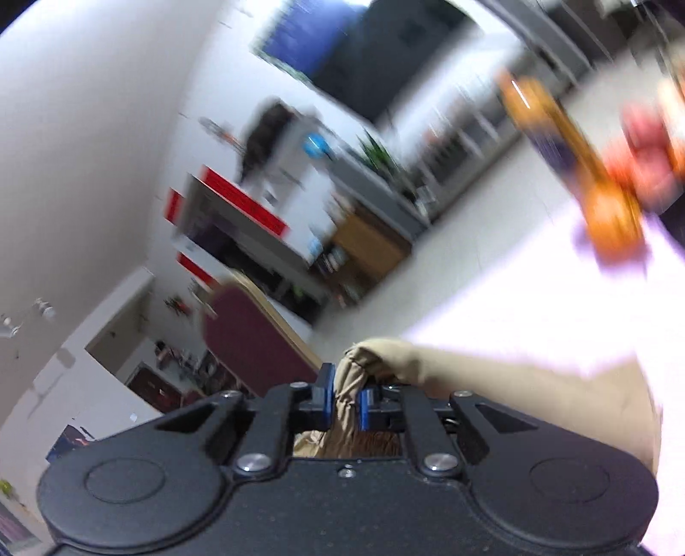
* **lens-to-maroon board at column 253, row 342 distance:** 0.8 m.
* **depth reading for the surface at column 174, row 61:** 1.9 m.
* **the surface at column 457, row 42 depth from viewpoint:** 1.6 m.
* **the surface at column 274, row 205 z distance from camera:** 2.9 m.
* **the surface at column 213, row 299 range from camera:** 0.8 m.
